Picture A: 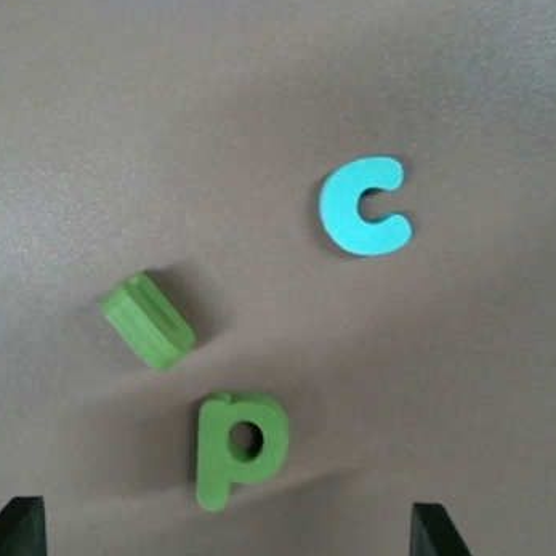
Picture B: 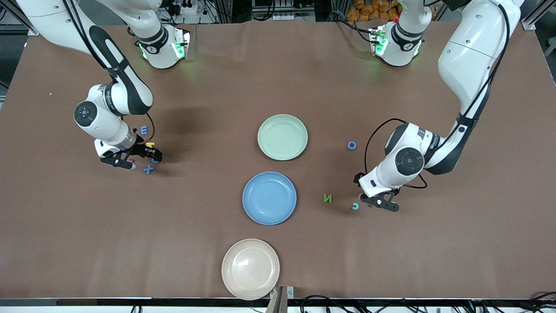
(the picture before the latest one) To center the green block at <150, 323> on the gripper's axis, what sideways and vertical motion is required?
0.7 inches to the left and 2.2 inches up should do it.
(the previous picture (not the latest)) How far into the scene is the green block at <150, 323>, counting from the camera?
The green block at <150, 323> sits about 5.9 inches away.
